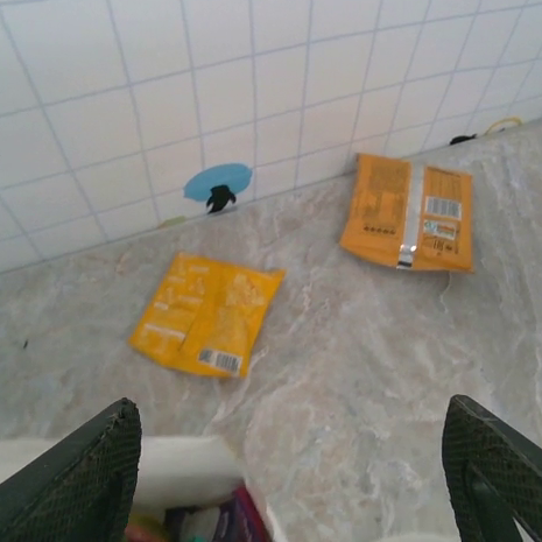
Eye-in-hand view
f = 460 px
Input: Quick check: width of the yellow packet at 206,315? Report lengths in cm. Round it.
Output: 13 centimeters.
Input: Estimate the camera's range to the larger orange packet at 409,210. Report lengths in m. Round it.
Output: 0.56 meters.
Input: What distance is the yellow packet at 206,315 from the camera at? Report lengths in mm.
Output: 488 millimeters.
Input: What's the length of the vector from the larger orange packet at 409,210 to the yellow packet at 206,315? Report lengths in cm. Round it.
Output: 28 centimeters.
